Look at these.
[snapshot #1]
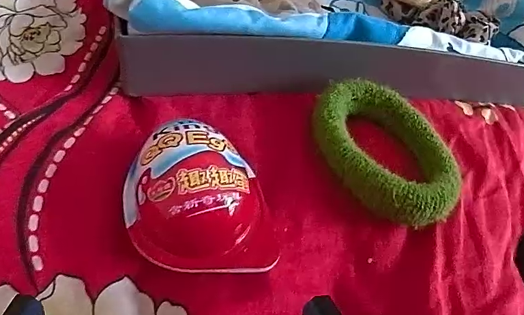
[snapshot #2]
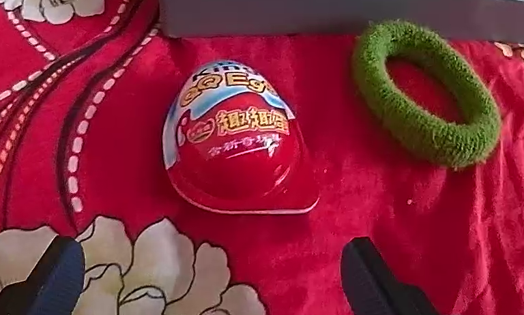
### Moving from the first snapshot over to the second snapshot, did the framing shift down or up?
down

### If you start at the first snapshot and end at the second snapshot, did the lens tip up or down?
down

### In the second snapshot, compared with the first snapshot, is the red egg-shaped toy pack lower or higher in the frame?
higher

